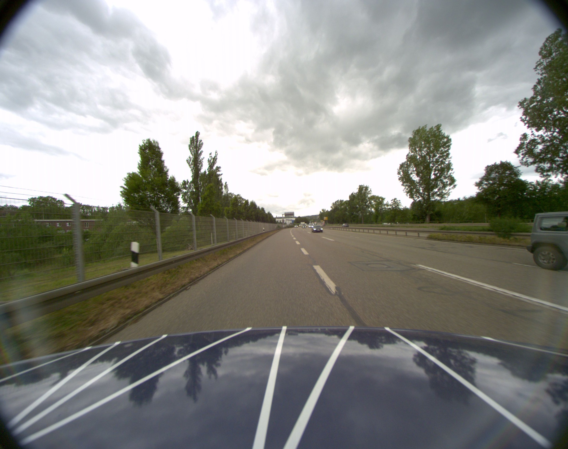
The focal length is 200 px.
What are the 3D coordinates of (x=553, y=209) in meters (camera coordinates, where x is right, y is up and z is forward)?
(43.92, 2.88, 32.65)

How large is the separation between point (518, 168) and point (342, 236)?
34.3 meters

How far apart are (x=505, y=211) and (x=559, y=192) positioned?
40.0 feet

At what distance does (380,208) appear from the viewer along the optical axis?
76.3 meters

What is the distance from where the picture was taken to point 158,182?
33.8ft

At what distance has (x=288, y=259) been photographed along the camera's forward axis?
388 inches

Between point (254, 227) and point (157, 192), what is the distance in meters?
15.3

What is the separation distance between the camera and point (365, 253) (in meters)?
9.96

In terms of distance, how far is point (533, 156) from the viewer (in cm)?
2625

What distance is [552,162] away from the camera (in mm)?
26153

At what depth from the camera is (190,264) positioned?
6783mm

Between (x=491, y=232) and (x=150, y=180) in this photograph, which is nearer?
(x=491, y=232)

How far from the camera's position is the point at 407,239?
53.0 feet

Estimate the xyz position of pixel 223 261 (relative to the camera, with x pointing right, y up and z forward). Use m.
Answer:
(-2.80, -1.58, 9.13)

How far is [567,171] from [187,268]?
44.7 m

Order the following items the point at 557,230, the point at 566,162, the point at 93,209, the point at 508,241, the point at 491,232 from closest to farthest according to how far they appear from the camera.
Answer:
the point at 93,209
the point at 557,230
the point at 508,241
the point at 491,232
the point at 566,162

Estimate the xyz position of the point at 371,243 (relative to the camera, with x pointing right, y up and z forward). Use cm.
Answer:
(615, -121, 1423)

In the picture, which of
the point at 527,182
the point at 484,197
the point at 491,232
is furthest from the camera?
the point at 484,197

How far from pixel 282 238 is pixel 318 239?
6.37 metres

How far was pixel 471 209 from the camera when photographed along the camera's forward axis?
4535 cm

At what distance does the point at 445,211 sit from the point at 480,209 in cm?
1026

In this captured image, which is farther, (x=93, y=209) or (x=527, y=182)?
(x=527, y=182)

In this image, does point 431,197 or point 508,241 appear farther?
point 431,197
